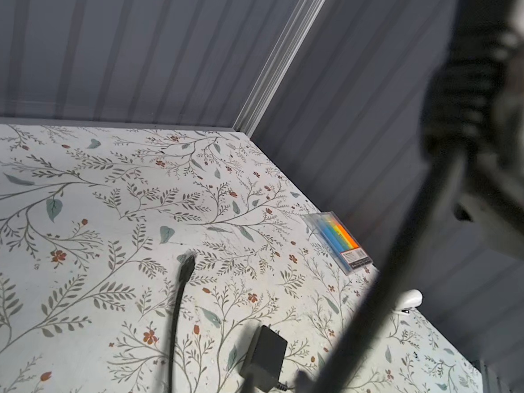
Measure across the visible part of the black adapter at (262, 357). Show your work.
True span ≈ 3.9 cm
Edges: (246, 352), (281, 364)
Apparent span = √((281 − 246)² + (364 − 352)²) = 37 px
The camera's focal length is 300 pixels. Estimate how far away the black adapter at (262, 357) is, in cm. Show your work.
Depth = focal length × true span / apparent span = 300 × 3.9 / 37 = 31.6 cm
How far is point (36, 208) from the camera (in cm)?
30.7
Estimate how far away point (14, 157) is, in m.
0.33
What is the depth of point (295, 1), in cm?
63.7
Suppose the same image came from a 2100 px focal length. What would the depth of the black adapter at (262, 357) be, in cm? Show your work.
Depth = focal length × true span / apparent span = 2100 × 3.9 / 37 = 221.4 cm
